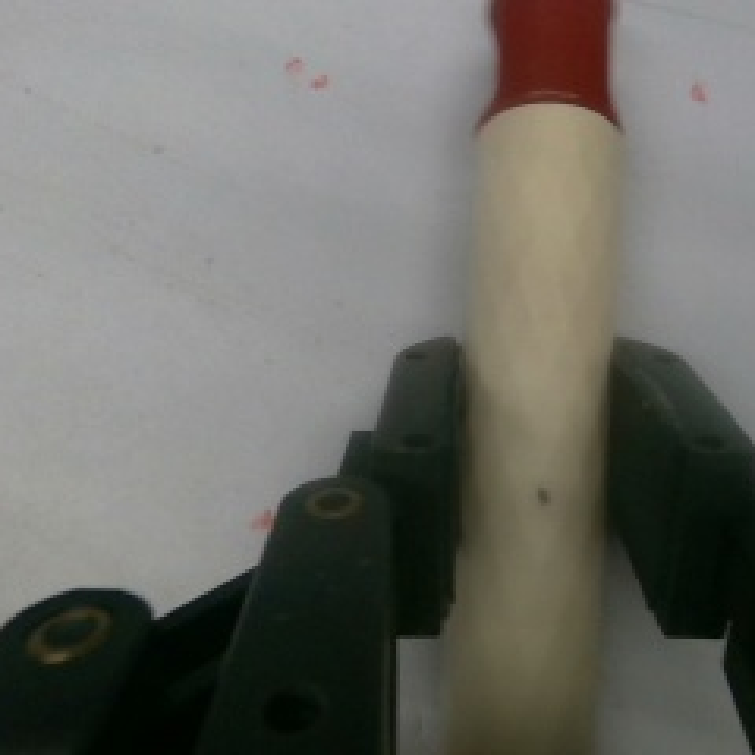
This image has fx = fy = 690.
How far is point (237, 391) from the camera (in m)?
0.11
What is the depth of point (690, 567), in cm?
7.4
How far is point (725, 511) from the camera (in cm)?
7.2
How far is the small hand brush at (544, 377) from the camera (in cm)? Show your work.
Actual size ≈ 1.8 cm
Edges: (466, 374), (604, 381)
Apparent size = √((604 - 466)² + (381 - 374)²) = 138 px
Distance = focal length × actual size / apparent size = 690 × 1.8 / 138 = 9.0 cm
